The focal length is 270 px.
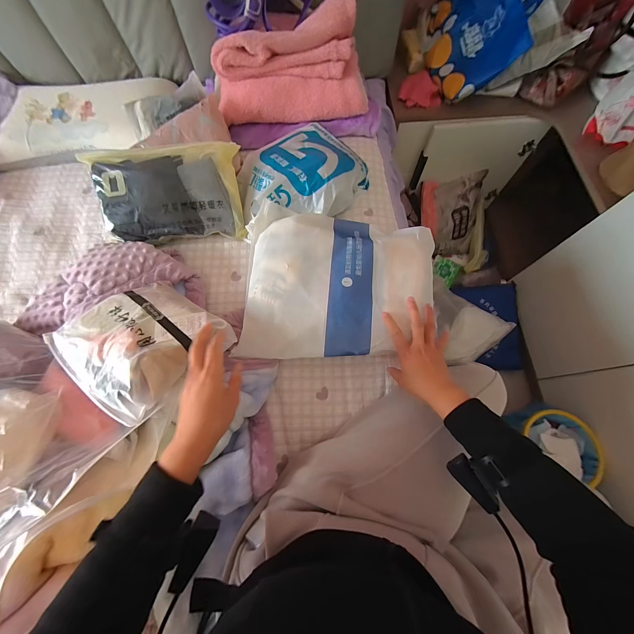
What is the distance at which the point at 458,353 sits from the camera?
38.67 inches

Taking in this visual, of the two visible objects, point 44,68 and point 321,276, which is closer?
point 321,276

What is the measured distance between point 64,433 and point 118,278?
0.282 metres

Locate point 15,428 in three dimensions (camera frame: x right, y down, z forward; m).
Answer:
(-0.414, 0.153, 0.375)

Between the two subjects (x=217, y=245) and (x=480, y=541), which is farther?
(x=217, y=245)

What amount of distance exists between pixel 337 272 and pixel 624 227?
2.696 ft

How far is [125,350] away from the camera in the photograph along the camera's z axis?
39.7 cm

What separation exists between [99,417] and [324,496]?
35.2cm

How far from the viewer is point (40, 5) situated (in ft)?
2.167

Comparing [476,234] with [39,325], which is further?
[476,234]

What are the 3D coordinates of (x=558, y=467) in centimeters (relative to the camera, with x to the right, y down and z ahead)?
(28.9, 18.0, 32.6)

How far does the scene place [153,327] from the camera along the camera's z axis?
433 mm

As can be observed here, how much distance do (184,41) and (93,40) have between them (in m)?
0.233

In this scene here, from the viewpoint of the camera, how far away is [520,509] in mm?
320

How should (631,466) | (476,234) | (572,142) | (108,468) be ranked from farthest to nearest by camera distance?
(476,234), (572,142), (631,466), (108,468)

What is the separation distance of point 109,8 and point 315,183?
0.693 metres

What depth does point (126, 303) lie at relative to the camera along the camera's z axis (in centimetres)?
47.3

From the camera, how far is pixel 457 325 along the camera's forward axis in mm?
1004

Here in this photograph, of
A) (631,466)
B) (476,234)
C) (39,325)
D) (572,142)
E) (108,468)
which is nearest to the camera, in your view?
(108,468)

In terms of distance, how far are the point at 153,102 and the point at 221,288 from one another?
1.553ft

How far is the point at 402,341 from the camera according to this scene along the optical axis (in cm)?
45.2

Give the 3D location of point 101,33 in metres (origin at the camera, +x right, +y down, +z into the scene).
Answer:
(-0.559, -0.735, 0.707)

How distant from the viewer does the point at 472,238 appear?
1.171 meters
